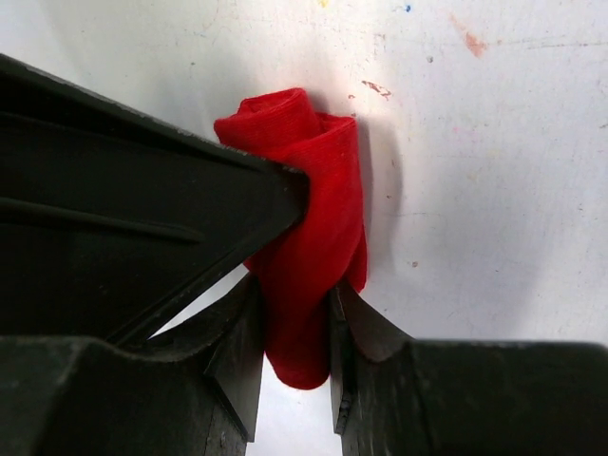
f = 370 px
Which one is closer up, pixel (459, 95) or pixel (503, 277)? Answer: Pixel (459, 95)
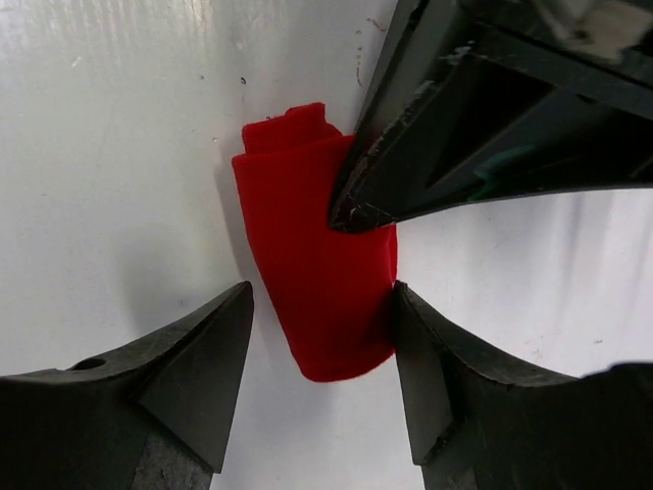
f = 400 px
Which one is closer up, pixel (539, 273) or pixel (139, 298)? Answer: Pixel (139, 298)
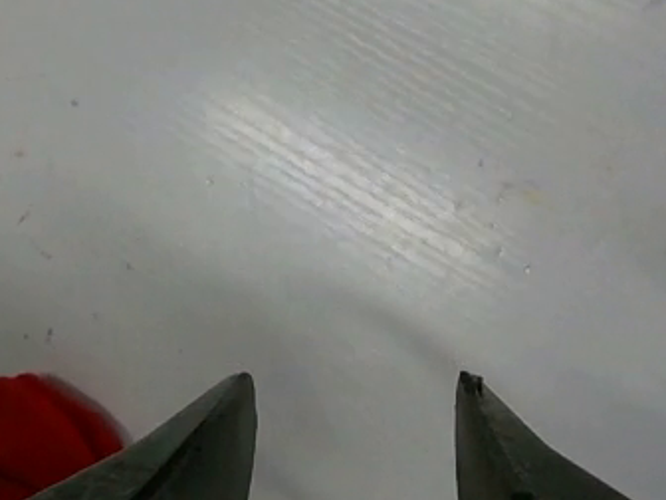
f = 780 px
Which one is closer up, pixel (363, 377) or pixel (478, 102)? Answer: Pixel (478, 102)
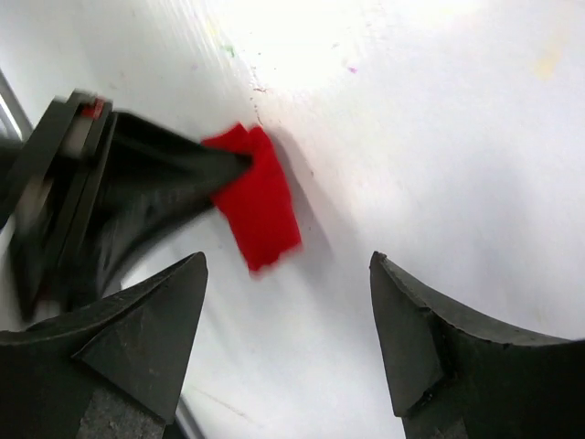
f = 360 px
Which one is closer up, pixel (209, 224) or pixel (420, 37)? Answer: Pixel (420, 37)
